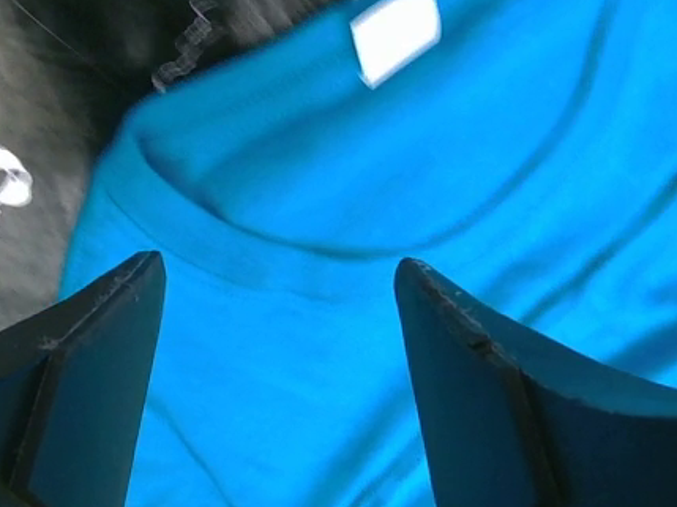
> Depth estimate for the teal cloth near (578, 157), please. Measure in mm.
roughly 232 mm
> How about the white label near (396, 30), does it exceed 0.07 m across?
nope
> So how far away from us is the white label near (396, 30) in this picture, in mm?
roughly 183 mm
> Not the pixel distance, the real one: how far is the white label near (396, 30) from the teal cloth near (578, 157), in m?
roughly 0.098 m
